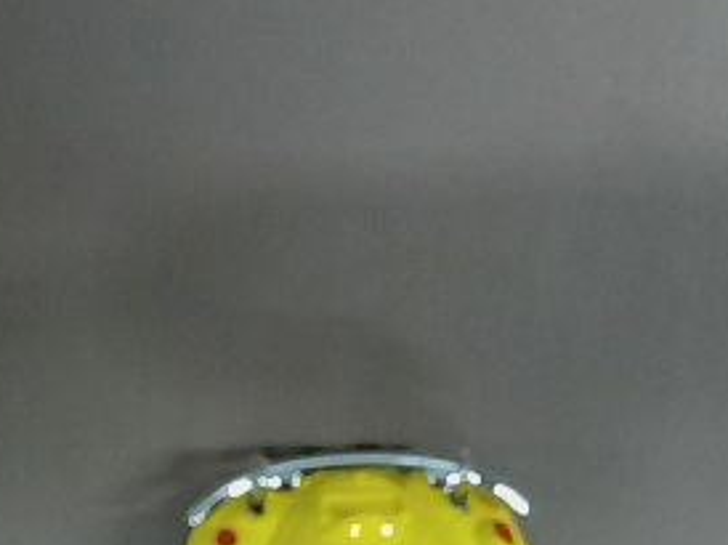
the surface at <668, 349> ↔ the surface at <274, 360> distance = 2 in.
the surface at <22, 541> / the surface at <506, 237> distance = 3 in.
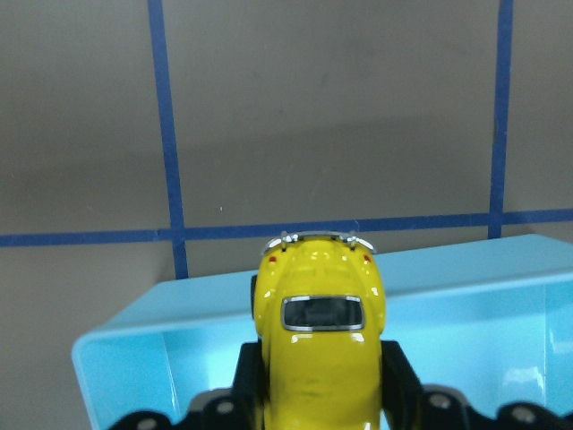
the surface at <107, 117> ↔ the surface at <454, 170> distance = 10 in.
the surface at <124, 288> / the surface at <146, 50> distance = 7 in.
